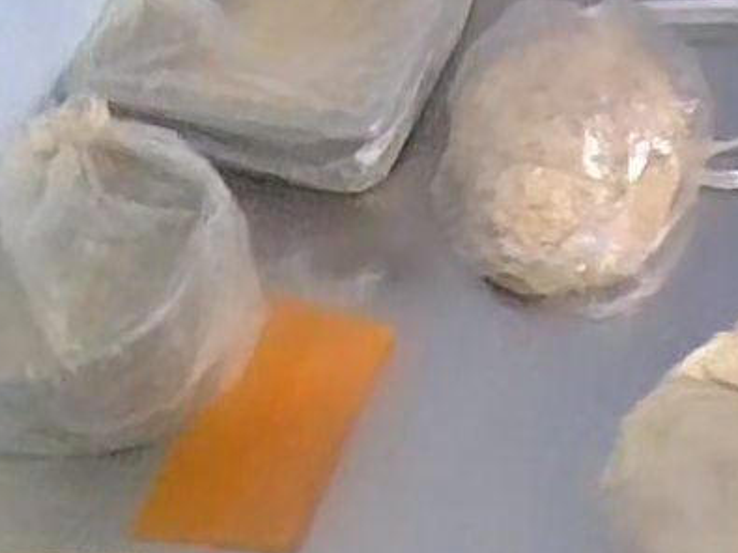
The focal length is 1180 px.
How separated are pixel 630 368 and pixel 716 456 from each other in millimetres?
140

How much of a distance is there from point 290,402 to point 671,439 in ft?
0.889

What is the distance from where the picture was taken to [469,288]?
2.770ft

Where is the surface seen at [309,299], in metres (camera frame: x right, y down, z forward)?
(-0.040, 0.016, 0.872)

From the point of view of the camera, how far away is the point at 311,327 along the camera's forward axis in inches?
33.92

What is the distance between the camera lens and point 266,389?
84.6 centimetres

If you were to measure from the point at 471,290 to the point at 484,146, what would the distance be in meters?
0.109

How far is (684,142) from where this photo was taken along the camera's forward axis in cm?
85.2

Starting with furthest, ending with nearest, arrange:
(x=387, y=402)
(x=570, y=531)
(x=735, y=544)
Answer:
(x=387, y=402)
(x=570, y=531)
(x=735, y=544)

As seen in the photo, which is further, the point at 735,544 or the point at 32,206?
the point at 32,206

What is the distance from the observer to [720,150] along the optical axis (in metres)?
0.868

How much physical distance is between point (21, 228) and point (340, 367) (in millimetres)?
220

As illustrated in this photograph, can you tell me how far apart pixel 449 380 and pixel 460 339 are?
3.2 centimetres

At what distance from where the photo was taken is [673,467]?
26.67 inches

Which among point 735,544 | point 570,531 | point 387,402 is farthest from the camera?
point 387,402

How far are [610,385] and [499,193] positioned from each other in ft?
0.521

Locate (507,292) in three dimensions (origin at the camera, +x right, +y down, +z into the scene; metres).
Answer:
(0.097, 0.012, 0.837)

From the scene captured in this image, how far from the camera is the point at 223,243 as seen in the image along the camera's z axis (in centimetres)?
78.9

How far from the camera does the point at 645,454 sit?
69.2cm

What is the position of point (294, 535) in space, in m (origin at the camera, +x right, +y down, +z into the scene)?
(-0.043, 0.160, 0.782)

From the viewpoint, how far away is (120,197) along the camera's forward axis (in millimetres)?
831
